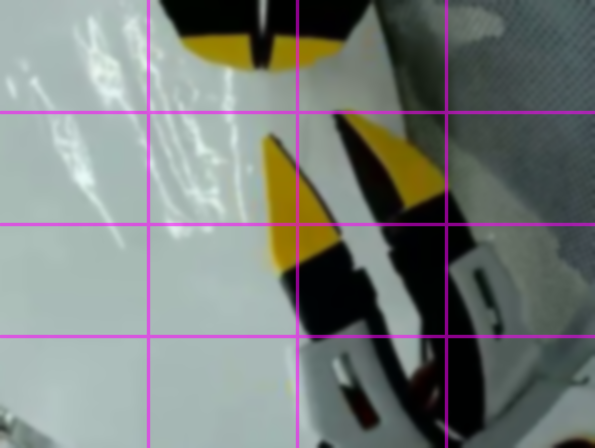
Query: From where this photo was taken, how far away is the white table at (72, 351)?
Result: Approx. 31.8 centimetres.
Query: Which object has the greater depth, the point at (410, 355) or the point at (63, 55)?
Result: The point at (410, 355).
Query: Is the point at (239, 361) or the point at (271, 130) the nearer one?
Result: The point at (271, 130).
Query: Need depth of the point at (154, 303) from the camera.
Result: Approx. 26.5 centimetres.
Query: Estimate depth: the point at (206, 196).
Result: Approx. 20.8 centimetres.
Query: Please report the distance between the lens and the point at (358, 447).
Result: Approx. 7.7 centimetres.
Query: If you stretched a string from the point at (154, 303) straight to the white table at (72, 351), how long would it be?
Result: Approx. 20.0 centimetres.
